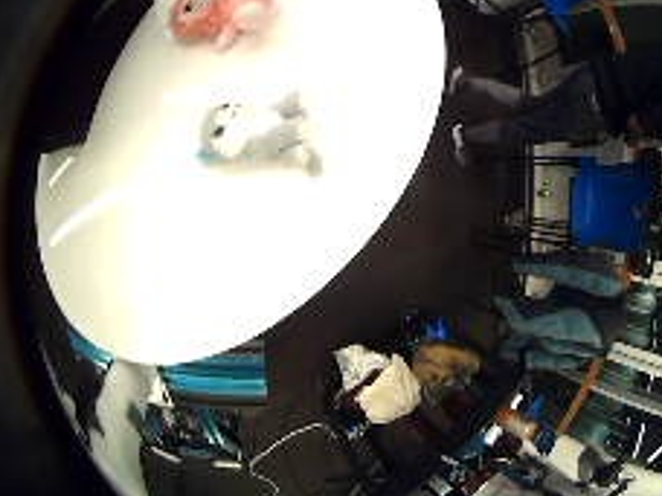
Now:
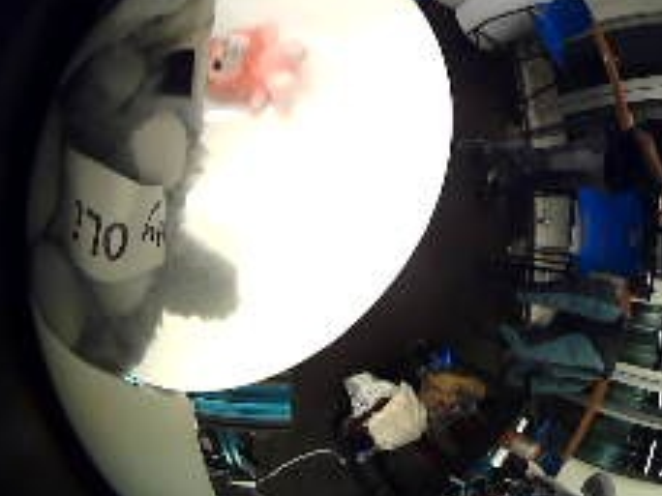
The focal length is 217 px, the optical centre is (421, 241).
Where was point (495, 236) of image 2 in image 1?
[491, 204]
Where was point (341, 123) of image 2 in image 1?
[315, 55]
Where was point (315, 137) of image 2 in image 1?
[284, 70]
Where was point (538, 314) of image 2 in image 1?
[535, 286]
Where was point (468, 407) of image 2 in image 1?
[462, 382]
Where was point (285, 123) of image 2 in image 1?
[255, 59]
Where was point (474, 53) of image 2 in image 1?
[473, 15]
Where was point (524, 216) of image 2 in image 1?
[522, 186]
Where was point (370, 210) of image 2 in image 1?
[346, 150]
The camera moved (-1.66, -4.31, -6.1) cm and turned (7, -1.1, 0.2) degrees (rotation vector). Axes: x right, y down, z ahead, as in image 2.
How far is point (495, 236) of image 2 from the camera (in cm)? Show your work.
Same point in image 1: (491, 204)
Lens distortion: small
Corrected for the turn = (491, 204) rotated by (-7, 1.1, -0.2) degrees = (495, 230)
Parallax in y = 230 - 236 = -6 px, too small to triangulate
Estimated depth: about 178.6 cm
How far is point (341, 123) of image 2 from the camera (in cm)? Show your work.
Same point in image 1: (315, 55)
Lens distortion: too large to triangulate
Estimated depth: about 33.3 cm
